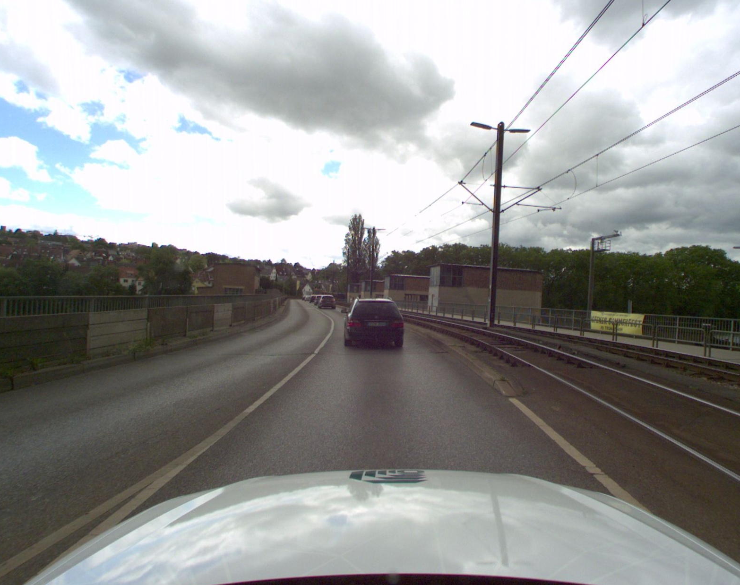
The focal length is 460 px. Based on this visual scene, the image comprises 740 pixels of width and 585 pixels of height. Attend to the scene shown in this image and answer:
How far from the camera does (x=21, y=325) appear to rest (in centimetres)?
811

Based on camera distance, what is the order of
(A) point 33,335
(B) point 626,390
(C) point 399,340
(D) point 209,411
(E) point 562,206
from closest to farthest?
(D) point 209,411 < (B) point 626,390 < (A) point 33,335 < (C) point 399,340 < (E) point 562,206

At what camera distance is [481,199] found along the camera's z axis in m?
21.1

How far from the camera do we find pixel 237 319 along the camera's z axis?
18.9m

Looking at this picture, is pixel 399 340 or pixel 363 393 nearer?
pixel 363 393

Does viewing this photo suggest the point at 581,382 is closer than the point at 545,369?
Yes

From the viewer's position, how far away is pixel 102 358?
30.8 ft

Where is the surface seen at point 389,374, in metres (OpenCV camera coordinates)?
(0.37, 1.56, 8.70)

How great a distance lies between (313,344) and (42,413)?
26.0ft

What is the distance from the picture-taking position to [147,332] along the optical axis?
38.1 ft

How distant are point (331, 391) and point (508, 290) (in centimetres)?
4897

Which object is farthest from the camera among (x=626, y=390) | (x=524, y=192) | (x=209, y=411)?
(x=524, y=192)

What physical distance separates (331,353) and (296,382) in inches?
150

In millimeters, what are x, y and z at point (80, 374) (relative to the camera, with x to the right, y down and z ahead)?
(-5352, 1511, 8586)

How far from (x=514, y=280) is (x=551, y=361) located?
4439cm

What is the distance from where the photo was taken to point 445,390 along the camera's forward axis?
753 cm

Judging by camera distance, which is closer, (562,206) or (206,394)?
(206,394)

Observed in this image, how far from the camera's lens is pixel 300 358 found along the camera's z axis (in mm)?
10867

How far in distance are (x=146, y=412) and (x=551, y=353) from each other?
9.82 meters

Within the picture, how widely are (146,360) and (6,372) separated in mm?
2821

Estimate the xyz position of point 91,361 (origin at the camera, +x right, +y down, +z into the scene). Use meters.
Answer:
(-5.44, 1.33, 9.07)

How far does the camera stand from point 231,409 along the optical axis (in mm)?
6193

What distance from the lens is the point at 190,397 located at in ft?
22.7
